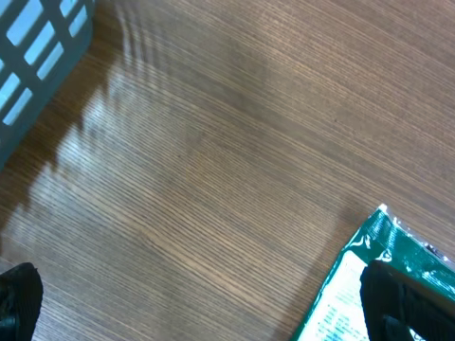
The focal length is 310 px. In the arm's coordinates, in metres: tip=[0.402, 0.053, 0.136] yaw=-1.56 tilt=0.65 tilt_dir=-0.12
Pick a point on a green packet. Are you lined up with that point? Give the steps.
Green packet: pixel (383, 241)
Spot straight below the gripper: (181, 248)
Error right in the image ≈ 0.163 m
Error up in the image ≈ 0.006 m
Image right, in the arm's axes = (cos(yaw), sin(yaw)) = (cos(-1.56), sin(-1.56)) = (0.011, -1.000)
Image up, in the arm's axes = (-sin(yaw), cos(yaw)) = (1.000, 0.011)
Move = error right × image right + error up × image up = 0.163 × (0.011, -1.000) + 0.006 × (1.000, 0.011) = (0.008, -0.163) m
New position = tip + move = (0.402, 0.053) + (0.008, -0.163) = (0.410, -0.110) m
Distance to move = √(0.008² + (-0.163)²) = 0.163 m
Lined up (within 0.02 m)? 0.163 ≥ 0.02, so no
